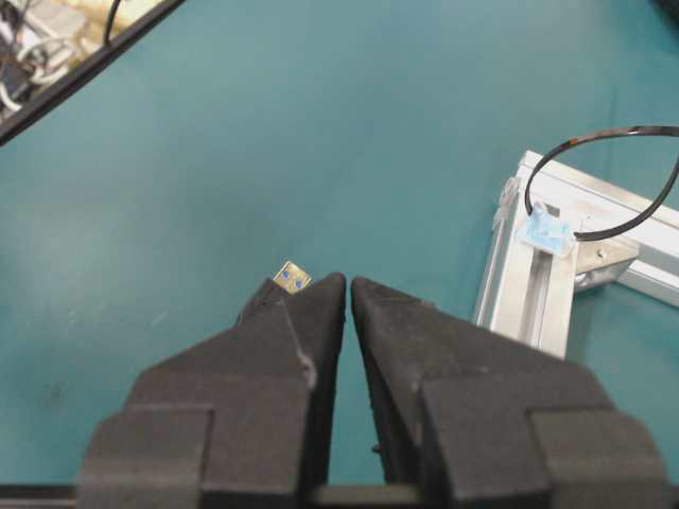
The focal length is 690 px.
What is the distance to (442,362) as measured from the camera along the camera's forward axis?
0.291ft

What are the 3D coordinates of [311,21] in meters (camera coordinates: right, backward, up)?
(-0.013, -0.389, 0.137)

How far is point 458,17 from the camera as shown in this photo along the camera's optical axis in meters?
0.425

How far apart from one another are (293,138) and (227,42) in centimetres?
7.5

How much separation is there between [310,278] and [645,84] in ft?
0.890

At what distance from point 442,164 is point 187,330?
0.153m

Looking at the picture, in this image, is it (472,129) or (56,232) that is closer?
(56,232)

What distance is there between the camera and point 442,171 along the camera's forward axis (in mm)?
333

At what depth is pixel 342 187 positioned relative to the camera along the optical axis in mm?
314

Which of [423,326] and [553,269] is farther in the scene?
[553,269]

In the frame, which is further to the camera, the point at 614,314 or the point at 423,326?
the point at 614,314

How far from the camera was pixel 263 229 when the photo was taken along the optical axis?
29.0 cm

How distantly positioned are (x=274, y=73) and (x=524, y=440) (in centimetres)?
30.9

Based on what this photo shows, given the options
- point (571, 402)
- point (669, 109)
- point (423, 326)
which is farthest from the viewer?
point (669, 109)

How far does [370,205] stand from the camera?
0.311m

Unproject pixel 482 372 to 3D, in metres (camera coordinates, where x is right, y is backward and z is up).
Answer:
(0.018, -0.083, -0.013)

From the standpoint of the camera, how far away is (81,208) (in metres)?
0.275

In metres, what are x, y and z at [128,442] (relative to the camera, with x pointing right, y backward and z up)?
(-0.021, -0.069, -0.018)

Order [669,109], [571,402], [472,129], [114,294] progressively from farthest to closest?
[669,109] → [472,129] → [114,294] → [571,402]

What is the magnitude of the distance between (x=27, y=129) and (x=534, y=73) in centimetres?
27.5

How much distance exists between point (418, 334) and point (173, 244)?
19.1cm

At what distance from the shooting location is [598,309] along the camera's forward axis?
0.301 m

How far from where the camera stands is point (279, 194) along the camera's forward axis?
303 mm
